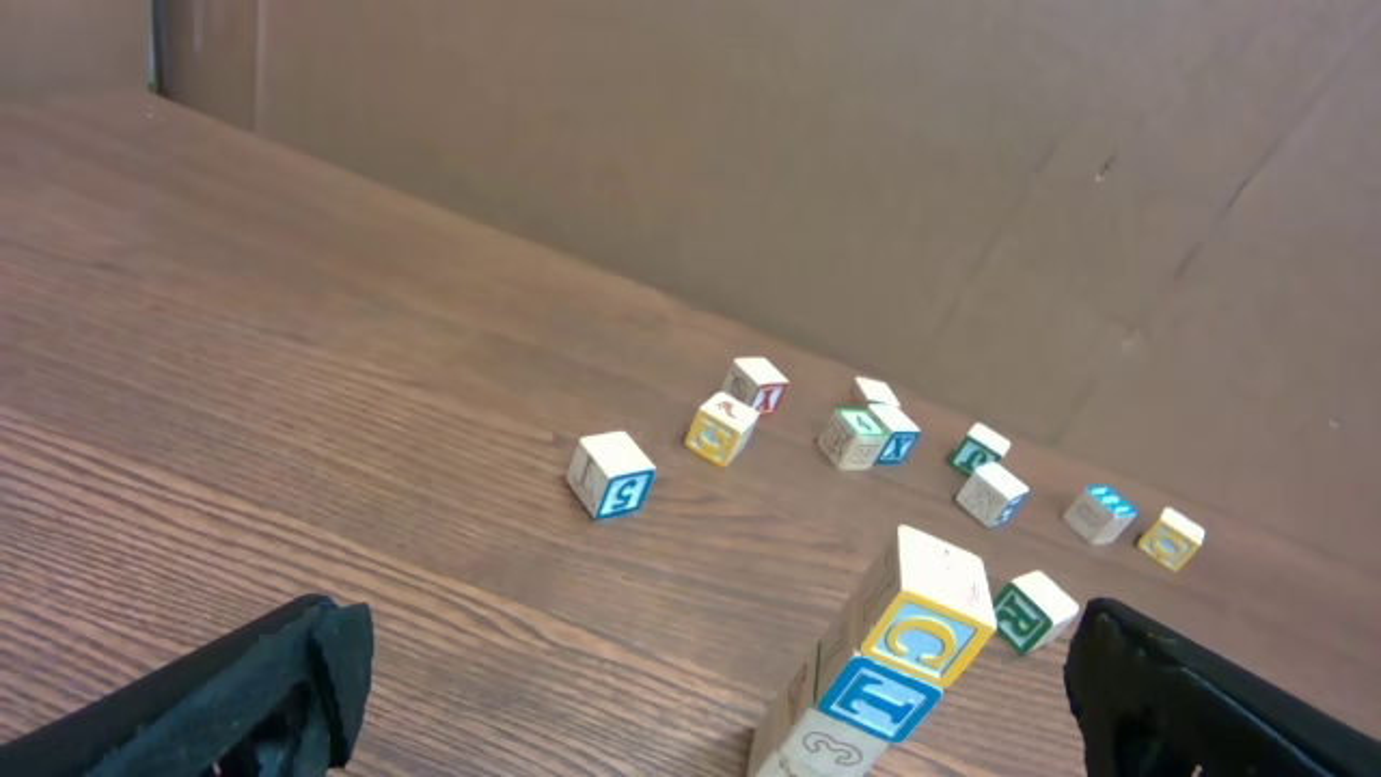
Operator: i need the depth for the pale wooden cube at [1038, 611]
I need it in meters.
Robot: 0.372m
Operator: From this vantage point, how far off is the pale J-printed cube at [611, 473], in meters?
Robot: 0.338m
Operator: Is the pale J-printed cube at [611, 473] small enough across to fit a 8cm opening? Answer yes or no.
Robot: yes
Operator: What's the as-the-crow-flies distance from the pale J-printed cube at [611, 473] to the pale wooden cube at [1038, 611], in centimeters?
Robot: 24.0cm
